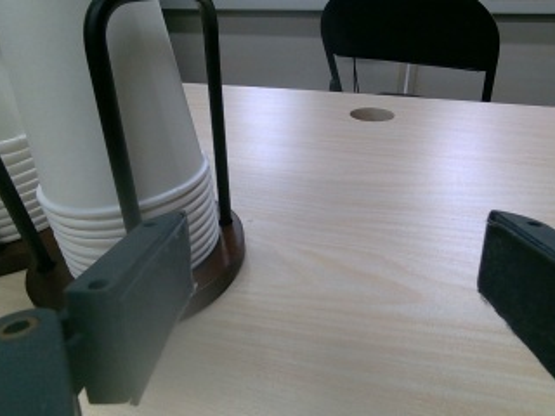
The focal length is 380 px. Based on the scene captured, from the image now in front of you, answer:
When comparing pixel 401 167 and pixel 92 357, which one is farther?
pixel 401 167

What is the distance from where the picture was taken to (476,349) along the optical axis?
149 mm

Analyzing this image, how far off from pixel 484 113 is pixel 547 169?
141 millimetres

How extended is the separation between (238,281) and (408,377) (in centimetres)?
9.1

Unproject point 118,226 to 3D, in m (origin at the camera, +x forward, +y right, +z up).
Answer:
(0.154, -0.063, -0.007)

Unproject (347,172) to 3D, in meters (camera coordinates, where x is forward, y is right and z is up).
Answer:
(0.292, 0.055, 0.028)

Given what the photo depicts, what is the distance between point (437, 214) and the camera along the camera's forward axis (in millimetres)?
236

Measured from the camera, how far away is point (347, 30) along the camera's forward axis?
3.078 feet

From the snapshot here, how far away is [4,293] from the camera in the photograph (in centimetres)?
19.3

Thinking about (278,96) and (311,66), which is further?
(311,66)

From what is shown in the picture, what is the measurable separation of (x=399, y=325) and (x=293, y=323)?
0.154 ft

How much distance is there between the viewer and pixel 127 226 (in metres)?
0.147

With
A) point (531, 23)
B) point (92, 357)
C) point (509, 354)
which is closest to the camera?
point (92, 357)

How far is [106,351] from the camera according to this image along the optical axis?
0.066 meters

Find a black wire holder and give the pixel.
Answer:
(214, 111)

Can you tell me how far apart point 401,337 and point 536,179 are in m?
0.197

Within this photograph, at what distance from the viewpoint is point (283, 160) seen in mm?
315

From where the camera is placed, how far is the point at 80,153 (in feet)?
0.466
